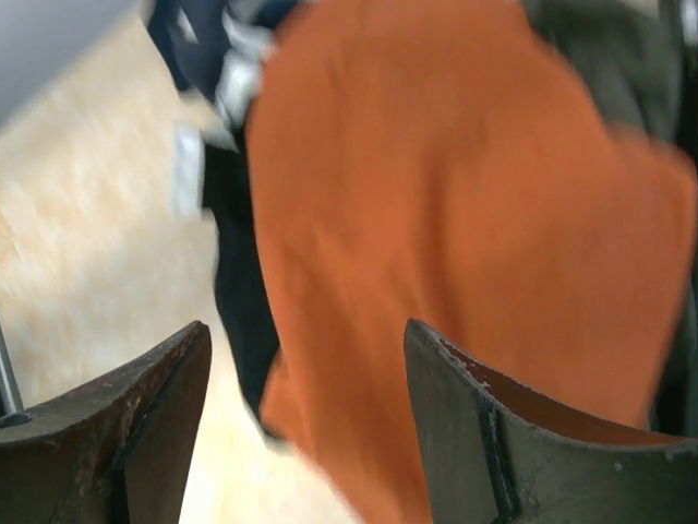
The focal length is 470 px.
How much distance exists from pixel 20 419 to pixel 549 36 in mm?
237

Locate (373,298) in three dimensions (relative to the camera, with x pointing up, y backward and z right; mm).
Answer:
(-17, -216, 11)

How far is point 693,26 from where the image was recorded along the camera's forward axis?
18.9 cm

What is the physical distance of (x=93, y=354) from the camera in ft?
1.129

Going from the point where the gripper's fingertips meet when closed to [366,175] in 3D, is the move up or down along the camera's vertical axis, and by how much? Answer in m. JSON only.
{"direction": "up", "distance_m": 0.060}

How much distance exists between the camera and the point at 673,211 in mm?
173

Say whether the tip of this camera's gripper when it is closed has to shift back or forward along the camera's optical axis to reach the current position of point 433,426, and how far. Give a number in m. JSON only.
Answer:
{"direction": "back", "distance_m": 0.036}

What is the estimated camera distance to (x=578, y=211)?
0.598ft

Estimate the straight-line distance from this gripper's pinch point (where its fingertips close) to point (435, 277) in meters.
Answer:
0.075

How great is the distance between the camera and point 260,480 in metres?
0.291

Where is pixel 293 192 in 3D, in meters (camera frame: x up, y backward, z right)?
(0.032, -0.218, -0.026)

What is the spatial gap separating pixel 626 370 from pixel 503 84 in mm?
122

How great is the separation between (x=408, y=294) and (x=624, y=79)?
0.427ft

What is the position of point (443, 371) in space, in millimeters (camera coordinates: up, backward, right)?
(-24, -106, 21)

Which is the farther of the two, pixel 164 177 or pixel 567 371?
pixel 164 177

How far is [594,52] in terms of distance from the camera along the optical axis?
0.694 ft

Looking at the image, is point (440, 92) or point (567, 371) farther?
point (440, 92)

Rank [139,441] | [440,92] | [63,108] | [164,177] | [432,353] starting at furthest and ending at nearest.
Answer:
[63,108], [164,177], [440,92], [432,353], [139,441]

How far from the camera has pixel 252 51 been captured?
0.848ft

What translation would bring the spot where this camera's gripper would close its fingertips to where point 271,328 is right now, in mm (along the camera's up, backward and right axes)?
(-16, -117, -31)

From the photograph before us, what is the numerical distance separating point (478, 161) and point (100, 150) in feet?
1.012

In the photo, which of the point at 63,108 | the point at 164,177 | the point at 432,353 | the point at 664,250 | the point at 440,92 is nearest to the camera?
the point at 432,353

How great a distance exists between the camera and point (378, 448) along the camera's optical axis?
0.774 ft

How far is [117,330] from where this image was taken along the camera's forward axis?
340 millimetres

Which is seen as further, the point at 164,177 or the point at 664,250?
the point at 164,177

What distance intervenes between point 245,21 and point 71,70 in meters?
0.221
